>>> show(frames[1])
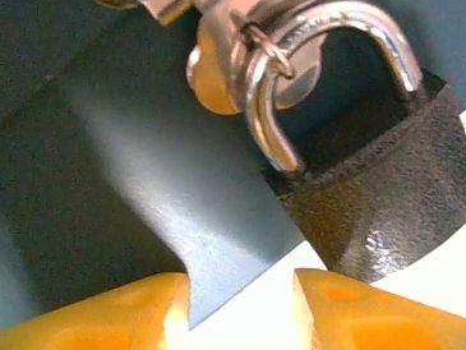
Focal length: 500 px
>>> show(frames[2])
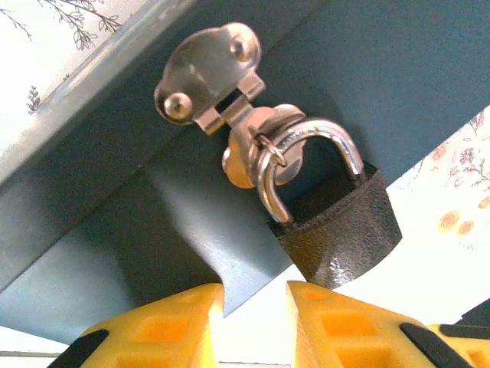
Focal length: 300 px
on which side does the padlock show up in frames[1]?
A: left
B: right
B
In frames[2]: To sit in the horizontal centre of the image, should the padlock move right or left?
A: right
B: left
B
